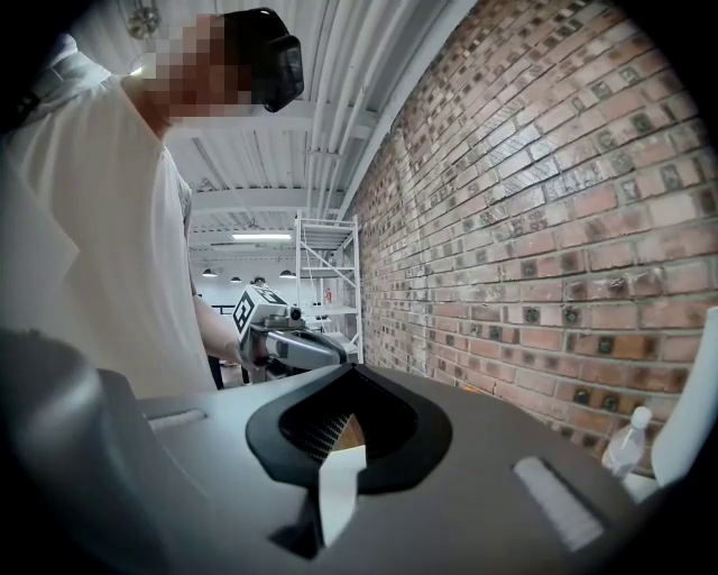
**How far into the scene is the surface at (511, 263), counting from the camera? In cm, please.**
36.4

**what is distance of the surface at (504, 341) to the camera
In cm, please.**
37.1

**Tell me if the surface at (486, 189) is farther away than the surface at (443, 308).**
No.

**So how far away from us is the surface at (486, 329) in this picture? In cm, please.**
43.1

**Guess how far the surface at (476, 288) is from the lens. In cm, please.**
47.4

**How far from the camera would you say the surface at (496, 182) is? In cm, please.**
37.2

